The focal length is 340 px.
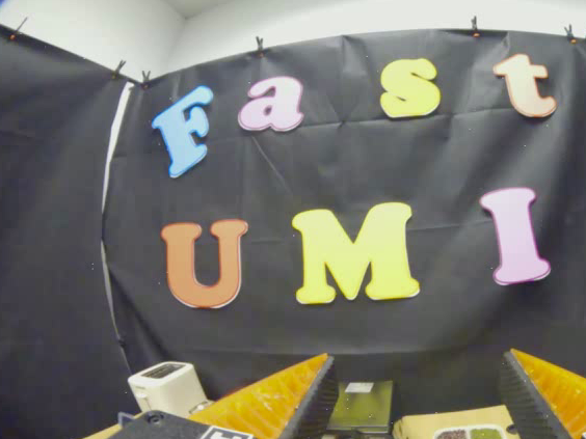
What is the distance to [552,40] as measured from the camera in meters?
0.740

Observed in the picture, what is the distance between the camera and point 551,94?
72.3 cm

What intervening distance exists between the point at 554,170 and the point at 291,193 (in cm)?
74.4

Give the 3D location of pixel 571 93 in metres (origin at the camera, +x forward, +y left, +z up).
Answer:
(0.672, -0.790, 0.458)

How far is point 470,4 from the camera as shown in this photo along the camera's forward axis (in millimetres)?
908

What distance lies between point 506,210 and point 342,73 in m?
0.700

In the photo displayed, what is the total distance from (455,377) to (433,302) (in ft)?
0.799

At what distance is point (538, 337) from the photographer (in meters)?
0.634

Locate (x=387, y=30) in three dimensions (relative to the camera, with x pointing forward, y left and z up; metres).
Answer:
(0.993, -0.273, 0.778)

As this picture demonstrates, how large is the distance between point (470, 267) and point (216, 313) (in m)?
0.729

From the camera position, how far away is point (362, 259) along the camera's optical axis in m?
0.850

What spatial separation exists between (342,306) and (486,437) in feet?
1.686

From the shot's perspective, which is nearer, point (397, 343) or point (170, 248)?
point (397, 343)

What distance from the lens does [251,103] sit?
3.504 feet

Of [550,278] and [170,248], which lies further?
[170,248]

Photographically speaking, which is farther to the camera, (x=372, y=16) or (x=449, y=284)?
(x=372, y=16)

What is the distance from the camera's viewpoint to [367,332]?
2.637 feet

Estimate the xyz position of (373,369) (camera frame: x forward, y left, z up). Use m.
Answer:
(0.776, -0.184, -0.448)

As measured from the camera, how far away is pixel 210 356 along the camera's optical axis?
0.912m

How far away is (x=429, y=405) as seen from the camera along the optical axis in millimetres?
706

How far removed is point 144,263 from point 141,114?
58.7 cm
